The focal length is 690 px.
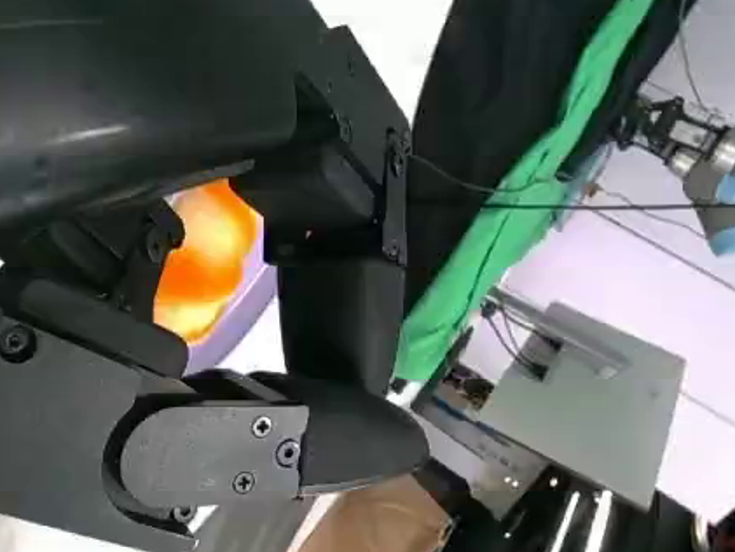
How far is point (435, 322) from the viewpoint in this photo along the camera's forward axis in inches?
39.78

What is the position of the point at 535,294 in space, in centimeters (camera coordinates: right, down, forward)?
(55.7, 6.5, 236.8)

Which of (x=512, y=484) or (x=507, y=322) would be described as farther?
(x=512, y=484)

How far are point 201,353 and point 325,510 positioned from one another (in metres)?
1.190

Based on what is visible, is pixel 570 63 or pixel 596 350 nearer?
pixel 570 63

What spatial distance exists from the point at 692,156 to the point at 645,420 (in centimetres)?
54.5

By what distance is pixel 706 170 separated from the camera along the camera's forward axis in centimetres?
131.7

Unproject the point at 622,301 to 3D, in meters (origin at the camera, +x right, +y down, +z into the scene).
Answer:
(0.800, 0.084, 2.246)

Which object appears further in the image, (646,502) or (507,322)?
(507,322)

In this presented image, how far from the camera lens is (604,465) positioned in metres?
1.352

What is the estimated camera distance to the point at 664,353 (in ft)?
5.455

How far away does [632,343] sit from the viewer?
1.667 meters

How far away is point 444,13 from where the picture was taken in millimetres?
598

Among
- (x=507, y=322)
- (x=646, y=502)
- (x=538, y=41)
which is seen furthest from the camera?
(x=507, y=322)

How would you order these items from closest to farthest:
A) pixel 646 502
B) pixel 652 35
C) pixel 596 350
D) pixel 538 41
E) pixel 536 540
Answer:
pixel 538 41
pixel 652 35
pixel 646 502
pixel 596 350
pixel 536 540

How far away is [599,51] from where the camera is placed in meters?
0.823

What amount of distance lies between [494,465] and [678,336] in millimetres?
3688

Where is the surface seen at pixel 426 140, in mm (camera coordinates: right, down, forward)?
(73, -171, 899)

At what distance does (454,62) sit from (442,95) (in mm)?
42

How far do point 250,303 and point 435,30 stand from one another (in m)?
0.293

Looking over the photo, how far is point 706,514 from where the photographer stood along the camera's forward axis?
2339 millimetres

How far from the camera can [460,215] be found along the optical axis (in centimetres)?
93.1

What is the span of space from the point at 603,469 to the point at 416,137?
80.8 centimetres
